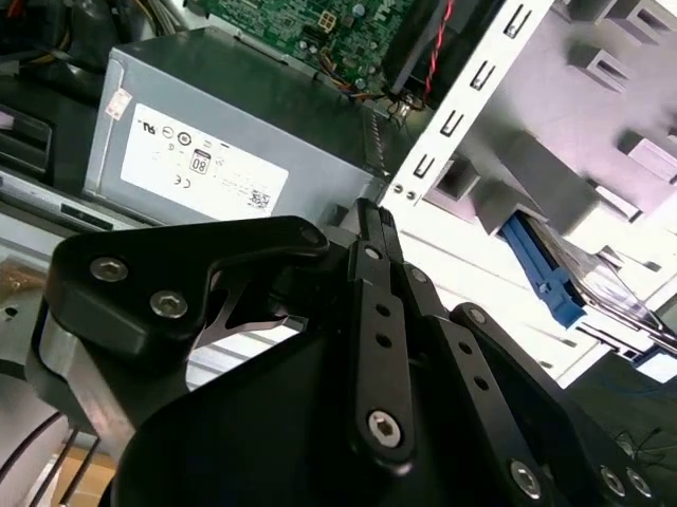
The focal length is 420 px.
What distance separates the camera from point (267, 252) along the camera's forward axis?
101 millimetres

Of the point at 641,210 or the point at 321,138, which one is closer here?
the point at 321,138

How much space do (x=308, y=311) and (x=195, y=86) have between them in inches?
5.23

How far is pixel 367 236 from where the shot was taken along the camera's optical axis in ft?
0.449

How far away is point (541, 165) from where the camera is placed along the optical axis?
0.303m

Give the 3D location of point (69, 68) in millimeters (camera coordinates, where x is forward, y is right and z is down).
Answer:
(323, -209, -143)

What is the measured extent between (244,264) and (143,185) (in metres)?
0.147

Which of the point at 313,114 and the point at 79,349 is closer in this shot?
the point at 79,349

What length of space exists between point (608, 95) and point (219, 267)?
360 mm

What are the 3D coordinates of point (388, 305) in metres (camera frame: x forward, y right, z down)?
(0.097, 0.012, 0.013)

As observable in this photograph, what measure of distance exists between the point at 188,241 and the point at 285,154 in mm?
121

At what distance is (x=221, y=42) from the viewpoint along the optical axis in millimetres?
281

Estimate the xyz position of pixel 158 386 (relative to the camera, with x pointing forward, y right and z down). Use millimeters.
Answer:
(73, -32, 24)

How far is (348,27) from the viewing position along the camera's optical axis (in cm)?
29.6

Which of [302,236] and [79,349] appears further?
[302,236]

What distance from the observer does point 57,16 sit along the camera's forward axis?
0.955 ft

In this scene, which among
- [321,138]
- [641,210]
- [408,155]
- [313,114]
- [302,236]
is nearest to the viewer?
[302,236]

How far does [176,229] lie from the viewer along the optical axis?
0.307ft

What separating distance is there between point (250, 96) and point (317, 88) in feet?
0.347

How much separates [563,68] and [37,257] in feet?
1.717

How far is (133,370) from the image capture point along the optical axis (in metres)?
0.073

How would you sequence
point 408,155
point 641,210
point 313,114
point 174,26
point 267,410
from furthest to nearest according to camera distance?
point 641,210 > point 174,26 > point 313,114 > point 408,155 > point 267,410

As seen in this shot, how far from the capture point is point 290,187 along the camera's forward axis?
21.3 cm
